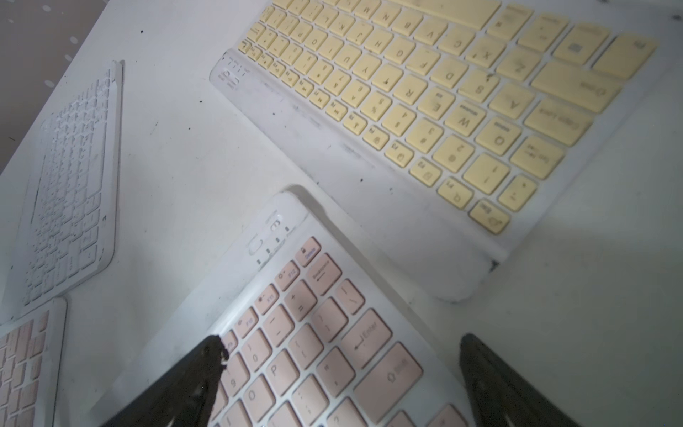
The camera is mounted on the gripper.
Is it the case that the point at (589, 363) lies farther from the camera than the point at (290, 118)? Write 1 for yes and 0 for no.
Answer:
0
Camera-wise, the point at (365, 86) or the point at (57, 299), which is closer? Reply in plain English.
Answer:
Of the two, the point at (365, 86) and the point at (57, 299), the one nearest the camera is the point at (365, 86).
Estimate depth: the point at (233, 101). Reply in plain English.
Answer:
Measured from the camera, the point at (233, 101) is 18.2 centimeters away.
